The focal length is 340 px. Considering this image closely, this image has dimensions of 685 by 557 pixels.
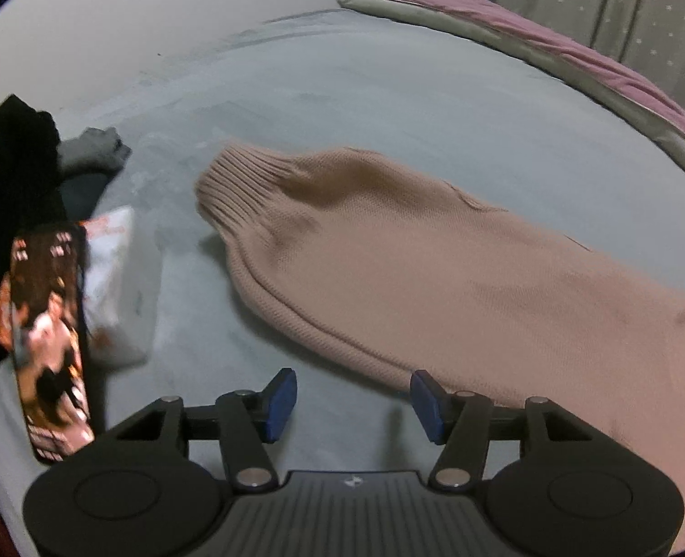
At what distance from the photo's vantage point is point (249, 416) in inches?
3.46

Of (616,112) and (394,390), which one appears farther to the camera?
(616,112)

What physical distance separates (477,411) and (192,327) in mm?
177

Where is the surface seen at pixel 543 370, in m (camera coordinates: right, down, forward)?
(0.125, 0.056, 0.179)

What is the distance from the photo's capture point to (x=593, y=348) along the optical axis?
18.7 cm

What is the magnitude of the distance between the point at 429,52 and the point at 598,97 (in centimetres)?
44.6

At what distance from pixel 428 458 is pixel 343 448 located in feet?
0.154

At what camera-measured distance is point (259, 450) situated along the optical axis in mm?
70

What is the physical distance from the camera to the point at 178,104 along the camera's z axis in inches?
15.41

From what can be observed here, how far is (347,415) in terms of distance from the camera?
0.574 feet

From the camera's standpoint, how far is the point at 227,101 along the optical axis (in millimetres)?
390

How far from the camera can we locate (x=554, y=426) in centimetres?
7.7

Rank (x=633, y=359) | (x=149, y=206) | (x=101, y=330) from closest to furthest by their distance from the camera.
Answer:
(x=101, y=330) → (x=633, y=359) → (x=149, y=206)

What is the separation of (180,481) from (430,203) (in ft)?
0.768

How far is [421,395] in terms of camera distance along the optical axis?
0.406 ft

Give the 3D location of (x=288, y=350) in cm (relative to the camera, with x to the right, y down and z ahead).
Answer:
(-3.3, 4.3, 19.7)

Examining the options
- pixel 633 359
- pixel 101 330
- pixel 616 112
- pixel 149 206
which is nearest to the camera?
pixel 101 330

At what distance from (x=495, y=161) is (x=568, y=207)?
0.310ft

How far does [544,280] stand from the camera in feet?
0.698

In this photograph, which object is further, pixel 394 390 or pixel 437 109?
pixel 437 109

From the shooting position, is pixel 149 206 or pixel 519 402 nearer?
pixel 519 402

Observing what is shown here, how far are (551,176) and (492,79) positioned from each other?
0.320 meters

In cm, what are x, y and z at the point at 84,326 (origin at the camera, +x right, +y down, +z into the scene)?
(-14.8, 2.5, 15.1)
